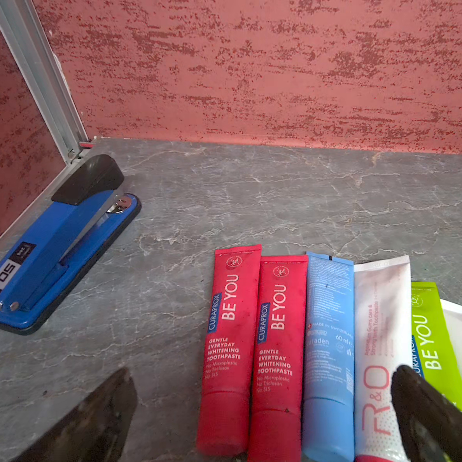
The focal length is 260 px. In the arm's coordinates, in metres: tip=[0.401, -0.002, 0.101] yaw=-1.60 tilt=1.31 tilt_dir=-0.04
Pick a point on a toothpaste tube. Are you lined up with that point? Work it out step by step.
Toothpaste tube: at (232, 318)
Spot straight below the gripper: (257, 430)
Offset right in the picture ~ -0.018 m
Offset up in the picture ~ 0.065 m
Picture right, in the arm's axes = (cos(yaw), sin(yaw)) = (cos(-1.60), sin(-1.60)) = (-0.029, -1.000)
Picture up, in the arm's axes = (-sin(yaw), cos(yaw)) = (1.000, -0.029)
Move = offset right * picture right + offset up * picture up = -0.018 * (-0.029, -1.000) + 0.065 * (1.000, -0.029) = (0.066, 0.016) m
Goal = tip + move = (0.401, -0.002) + (0.066, 0.016) = (0.467, 0.014) m
Length of the move = sqrt(0.066**2 + 0.016**2) = 0.068 m
Lined up (within 0.02 m)? 0.068 >= 0.02, so no
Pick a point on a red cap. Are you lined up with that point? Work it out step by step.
Red cap: at (224, 407)
Spot straight below the gripper: (257, 430)
Offset right in the picture ~ -0.017 m
Offset up in the picture ~ 0.009 m
Picture right, in the arm's axes = (cos(yaw), sin(yaw)) = (cos(-1.60), sin(-1.60)) = (-0.029, -1.000)
Picture up, in the arm's axes = (-sin(yaw), cos(yaw)) = (1.000, -0.029)
Move = offset right * picture right + offset up * picture up = -0.017 * (-0.029, -1.000) + 0.009 * (1.000, -0.029) = (0.009, 0.017) m
Goal = tip + move = (0.401, -0.002) + (0.009, 0.017) = (0.410, 0.015) m
Length of the move = sqrt(0.009**2 + 0.017**2) = 0.019 m
Lined up (within 0.02 m)? 0.019 < 0.02, so yes
